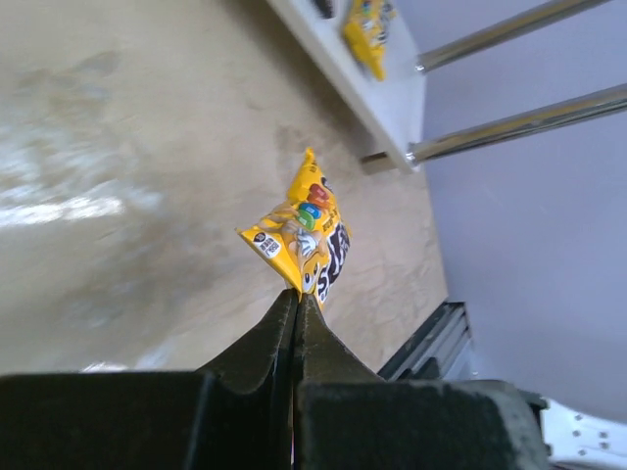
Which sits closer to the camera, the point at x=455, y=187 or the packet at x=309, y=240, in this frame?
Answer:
Comparing how far the point at x=455, y=187 and the packet at x=309, y=240 are from the camera, the nearer is the packet at x=309, y=240.
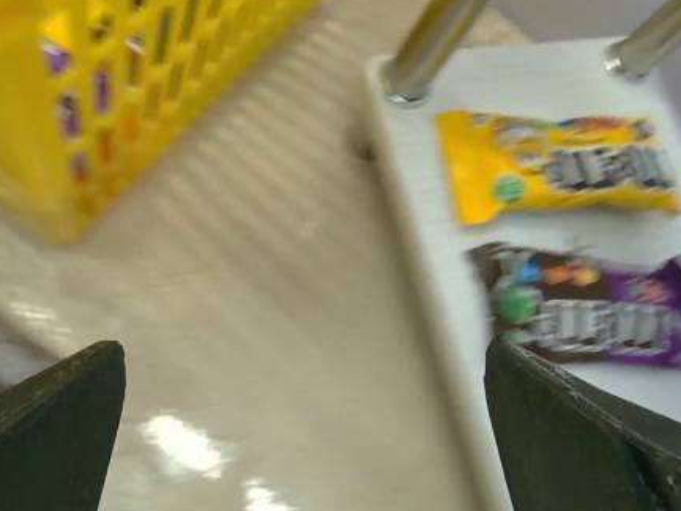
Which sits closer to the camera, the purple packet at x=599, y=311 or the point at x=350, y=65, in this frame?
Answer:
Comparing how far the purple packet at x=599, y=311 and the point at x=350, y=65 are from the camera, the nearer is the purple packet at x=599, y=311.
